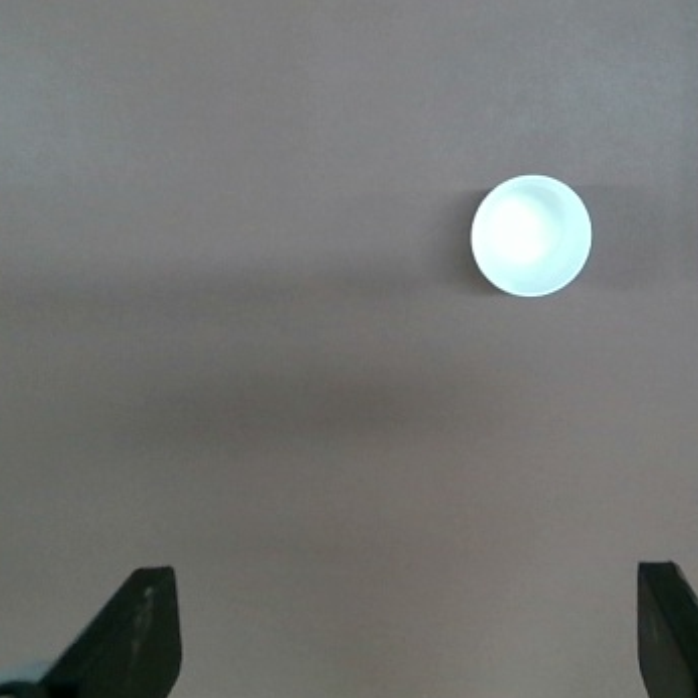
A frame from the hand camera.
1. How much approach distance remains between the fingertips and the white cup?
40.9 centimetres
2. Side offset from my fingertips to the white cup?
right: 6.7 centimetres
